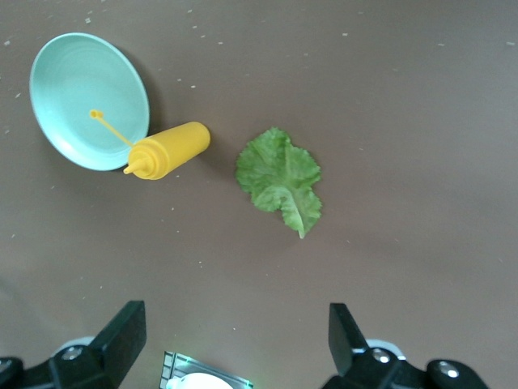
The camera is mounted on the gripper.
What's the approach distance from the fingertips to the lettuce leaf at (281, 179)? Roughly is fine.
Answer: Around 306 millimetres.
Does the hand have to go higher or lower in its camera image to point at the lettuce leaf at (281, 179)?
Answer: Up.
Give the straight-line distance between the yellow squeeze bottle at (167, 149) and the tool tip. Roughly is fine.
Answer: Around 237 millimetres.
How should I move, left or right, to get my gripper in line with the lettuce leaf at (281, 179)?
Answer: Right.
